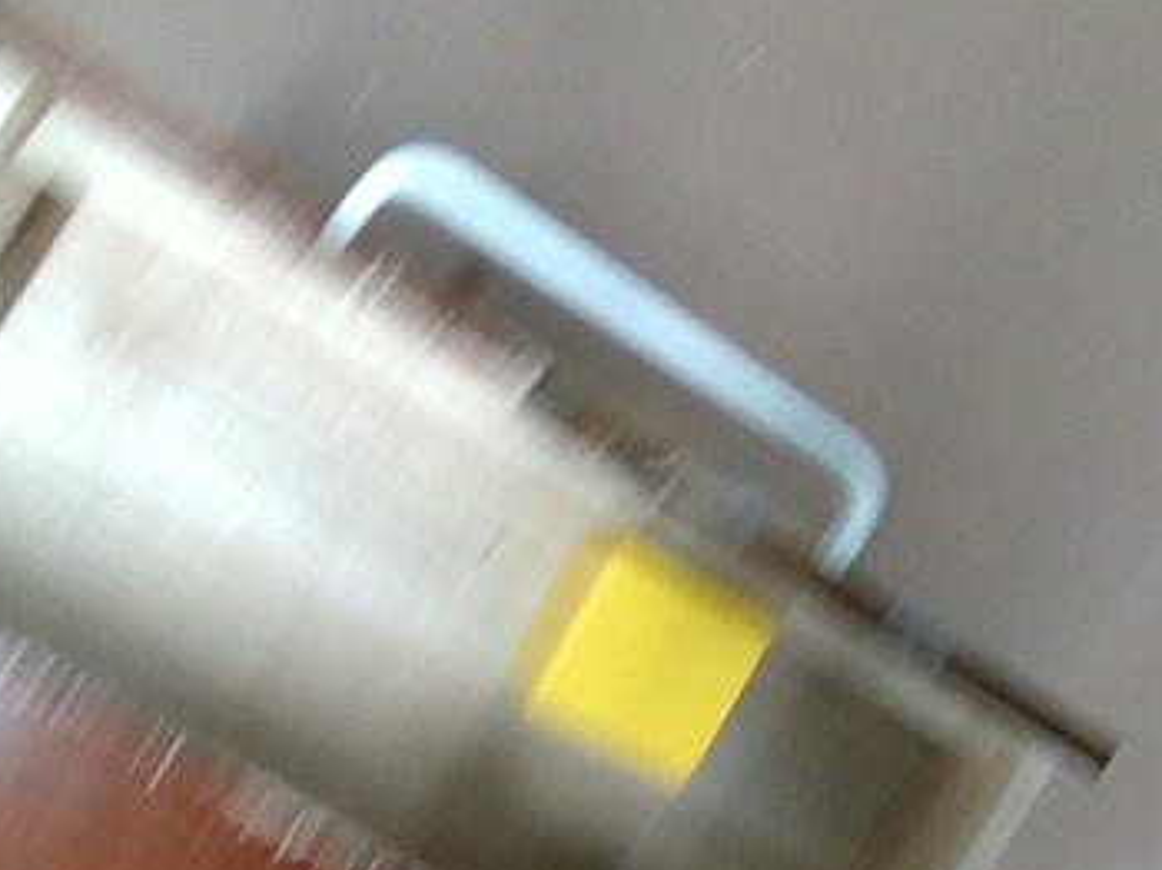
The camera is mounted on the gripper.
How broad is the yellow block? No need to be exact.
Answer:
58 millimeters
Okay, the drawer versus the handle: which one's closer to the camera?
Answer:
the drawer
